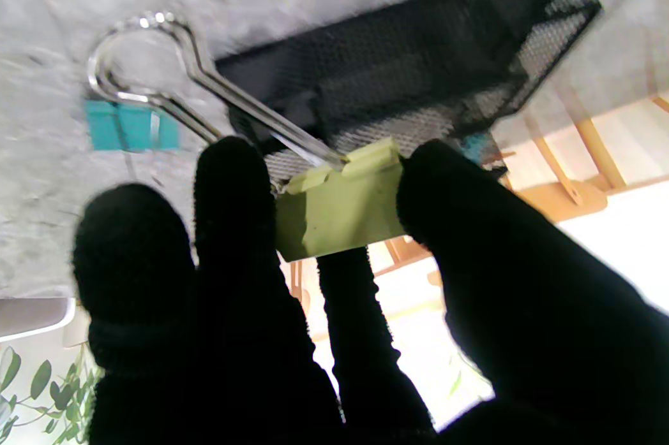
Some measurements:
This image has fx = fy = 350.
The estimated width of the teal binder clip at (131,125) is 3 cm.
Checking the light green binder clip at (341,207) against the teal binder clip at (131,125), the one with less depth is the light green binder clip.
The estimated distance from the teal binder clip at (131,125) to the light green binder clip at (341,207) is 16 cm.
